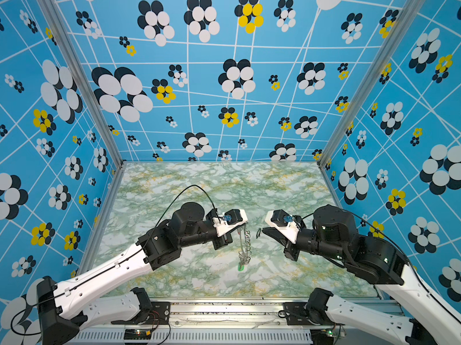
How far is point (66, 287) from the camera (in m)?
0.415
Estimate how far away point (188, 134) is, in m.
1.122
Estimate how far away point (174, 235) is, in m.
0.493
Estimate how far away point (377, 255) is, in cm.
40.6
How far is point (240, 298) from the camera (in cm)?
79.6
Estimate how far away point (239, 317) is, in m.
0.748
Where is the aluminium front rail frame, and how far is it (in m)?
(193, 323), 0.732 m
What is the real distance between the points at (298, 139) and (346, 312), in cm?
79.1
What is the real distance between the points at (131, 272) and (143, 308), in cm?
26.8
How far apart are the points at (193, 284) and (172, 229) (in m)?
0.427
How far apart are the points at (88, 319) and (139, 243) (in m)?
0.206
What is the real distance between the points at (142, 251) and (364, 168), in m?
0.968
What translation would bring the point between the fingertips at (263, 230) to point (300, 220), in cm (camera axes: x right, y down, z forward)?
8.0, -4.2, -6.0
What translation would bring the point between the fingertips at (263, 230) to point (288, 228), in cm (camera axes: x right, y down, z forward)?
2.5, -3.5, -12.5
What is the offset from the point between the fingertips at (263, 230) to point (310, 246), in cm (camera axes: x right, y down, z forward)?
7.8, 1.0, -11.6
